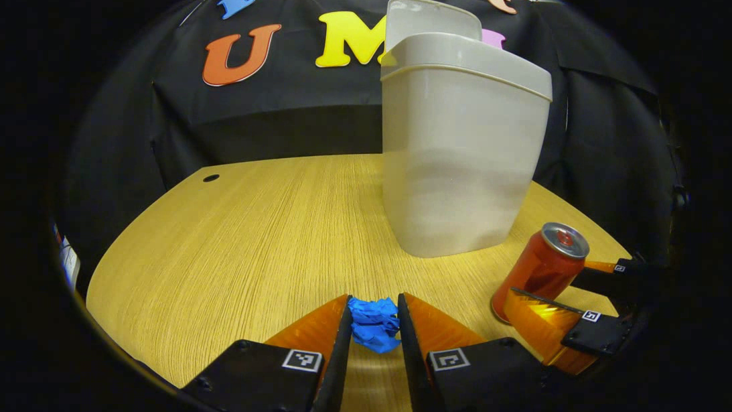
3D distance between the crumpled paper at (374, 325) and the surface at (196, 230):
40.7 centimeters
closest between the table at (232, 246) and the bin at (454, 166):
the bin
the crumpled paper at (374, 325) camera range:
11.3 centimeters
the surface at (332, 354) depth estimate:
7.0 centimeters
